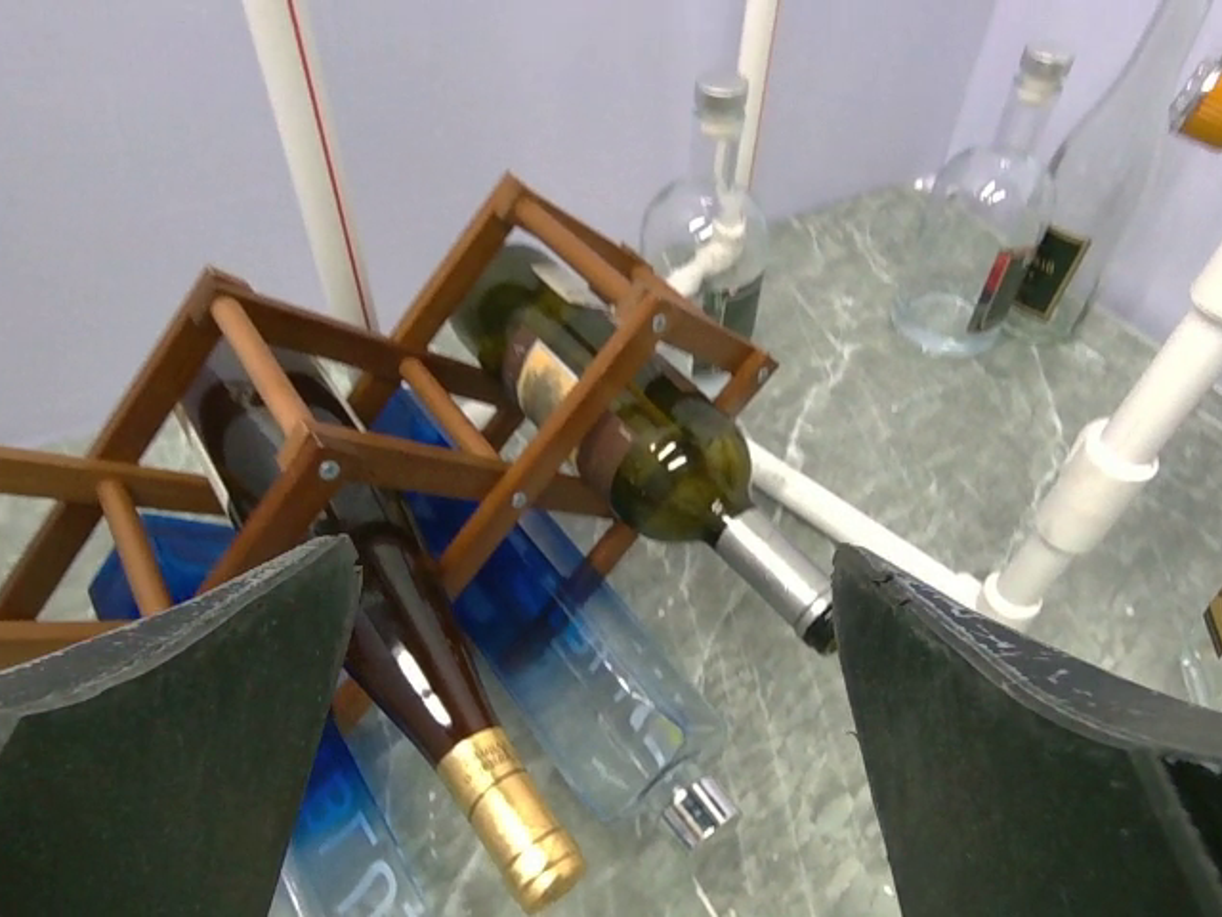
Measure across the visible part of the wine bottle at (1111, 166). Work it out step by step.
Actual span ≈ 7.1 cm
Edge pixels: (1058, 148), (1148, 180)
Span in the image = √((1148 − 1058)² + (180 − 148)²) = 96 px
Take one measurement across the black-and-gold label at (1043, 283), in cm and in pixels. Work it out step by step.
Actual span ≈ 7.3 cm
Edge pixels: (1029, 313), (1069, 233)
Span in the image = √((1069 − 1029)² + (313 − 233)²) = 89 px
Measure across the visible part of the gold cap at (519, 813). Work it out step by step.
Actual span ≈ 2.6 cm
Edge pixels: (480, 838), (541, 800)
Span in the image = √((541 − 480)² + (838 − 800)²) = 72 px
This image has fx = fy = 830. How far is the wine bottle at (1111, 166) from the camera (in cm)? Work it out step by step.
Distance from the camera = focal length × actual span / span in the image = 830 × 7.1 / 96 = 61.4 cm
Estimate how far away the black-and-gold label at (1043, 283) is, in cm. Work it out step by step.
Distance from the camera = focal length × actual span / span in the image = 830 × 7.3 / 89 = 68.1 cm
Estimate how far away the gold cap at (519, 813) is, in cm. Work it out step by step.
Distance from the camera = focal length × actual span / span in the image = 830 × 2.6 / 72 = 30.0 cm
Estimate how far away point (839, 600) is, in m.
0.146
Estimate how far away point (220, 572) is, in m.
0.316
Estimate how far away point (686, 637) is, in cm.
51.4
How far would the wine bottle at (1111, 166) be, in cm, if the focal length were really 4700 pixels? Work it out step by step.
Distance from the camera = focal length × actual span / span in the image = 4700 × 7.1 / 96 = 347.6 cm
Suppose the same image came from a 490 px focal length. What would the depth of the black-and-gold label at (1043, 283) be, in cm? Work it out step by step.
Distance from the camera = focal length × actual span / span in the image = 490 × 7.3 / 89 = 40.2 cm
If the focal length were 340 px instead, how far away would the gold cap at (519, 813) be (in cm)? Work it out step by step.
Distance from the camera = focal length × actual span / span in the image = 340 × 2.6 / 72 = 12.3 cm
